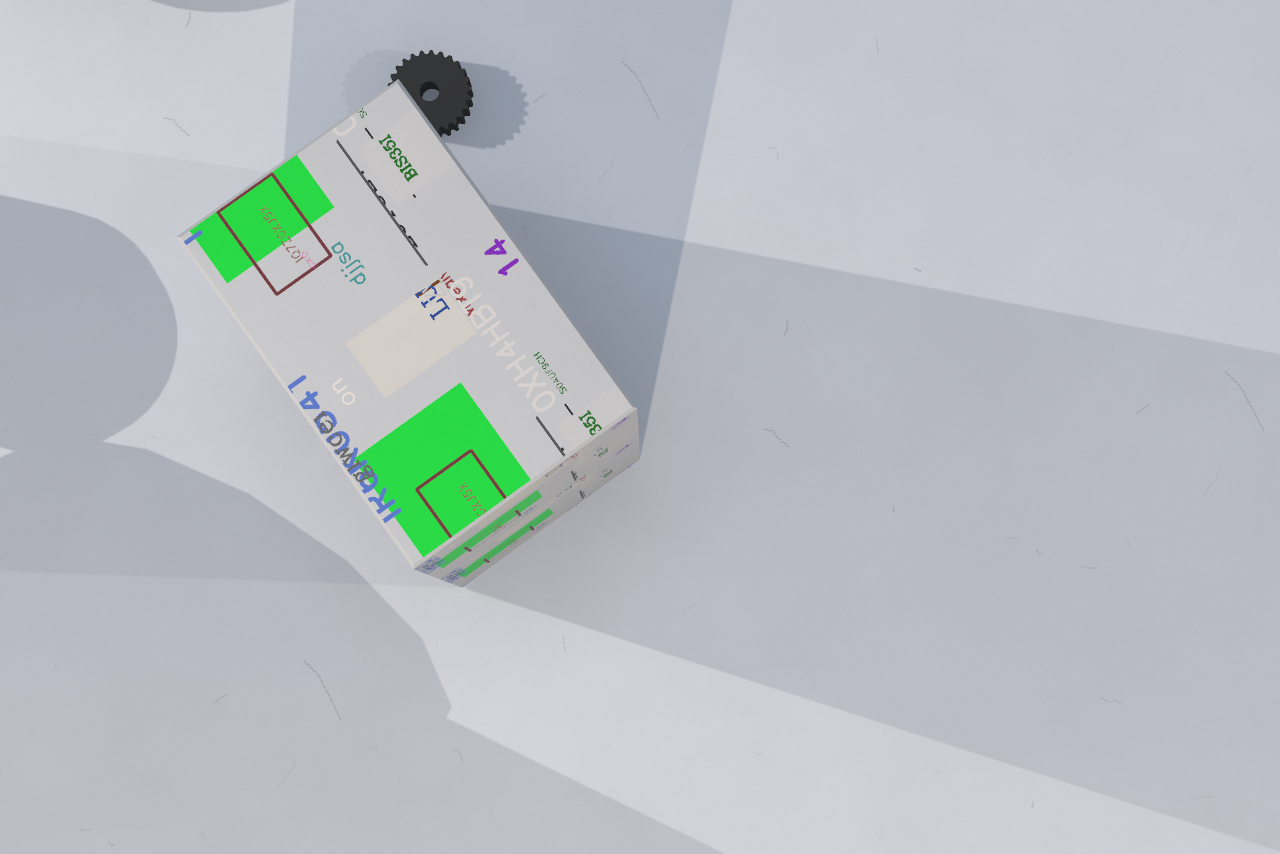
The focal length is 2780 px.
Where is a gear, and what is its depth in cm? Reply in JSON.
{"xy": [440, 80], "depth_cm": 77.2}
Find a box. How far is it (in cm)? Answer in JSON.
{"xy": [417, 339], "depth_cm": 61.6}
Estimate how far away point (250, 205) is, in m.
0.619
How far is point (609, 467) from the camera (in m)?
0.724
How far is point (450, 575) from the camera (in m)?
0.701
